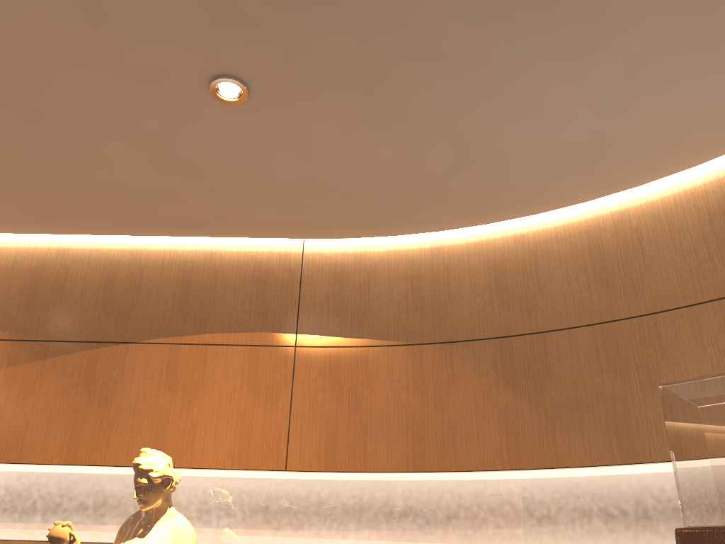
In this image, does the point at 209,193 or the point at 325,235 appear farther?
the point at 325,235

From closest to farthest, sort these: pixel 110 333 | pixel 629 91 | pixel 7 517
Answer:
pixel 629 91 < pixel 7 517 < pixel 110 333

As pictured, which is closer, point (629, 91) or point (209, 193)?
point (629, 91)

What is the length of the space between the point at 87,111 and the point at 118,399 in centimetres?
171

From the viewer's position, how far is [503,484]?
10.9ft

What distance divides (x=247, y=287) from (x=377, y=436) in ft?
4.20

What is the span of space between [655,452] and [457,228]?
1.68 meters

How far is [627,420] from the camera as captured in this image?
3154 millimetres

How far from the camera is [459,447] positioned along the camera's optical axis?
3475 millimetres

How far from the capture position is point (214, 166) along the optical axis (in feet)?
11.2

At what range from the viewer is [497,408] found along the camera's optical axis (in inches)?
138

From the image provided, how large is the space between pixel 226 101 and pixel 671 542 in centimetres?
288

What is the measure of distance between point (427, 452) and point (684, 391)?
1.58 metres

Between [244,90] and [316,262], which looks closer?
[244,90]

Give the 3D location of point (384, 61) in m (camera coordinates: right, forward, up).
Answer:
(0.09, 2.70, 0.90)

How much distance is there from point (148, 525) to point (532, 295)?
2367mm

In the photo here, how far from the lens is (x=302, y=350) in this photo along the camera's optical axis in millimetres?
3891

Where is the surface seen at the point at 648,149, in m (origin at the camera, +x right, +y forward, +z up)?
(1.45, 3.19, 0.62)

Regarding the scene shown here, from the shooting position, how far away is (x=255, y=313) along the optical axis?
4008 mm

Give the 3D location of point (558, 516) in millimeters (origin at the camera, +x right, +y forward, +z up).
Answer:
(981, 3147, -1223)

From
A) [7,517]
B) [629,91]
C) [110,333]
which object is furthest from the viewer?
[110,333]

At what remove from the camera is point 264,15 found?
2.50 m

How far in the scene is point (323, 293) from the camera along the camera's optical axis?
406 cm
